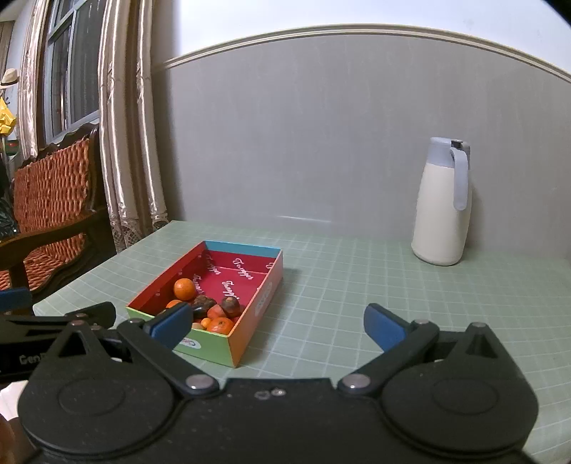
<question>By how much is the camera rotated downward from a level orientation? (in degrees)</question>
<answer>22</answer>
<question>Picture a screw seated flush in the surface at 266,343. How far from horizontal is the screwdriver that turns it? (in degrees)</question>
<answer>90</answer>
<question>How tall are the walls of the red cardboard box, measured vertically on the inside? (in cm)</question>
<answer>5.4</answer>
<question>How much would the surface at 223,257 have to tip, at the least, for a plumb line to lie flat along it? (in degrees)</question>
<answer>4</answer>
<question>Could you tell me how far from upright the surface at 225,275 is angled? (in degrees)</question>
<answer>89</answer>
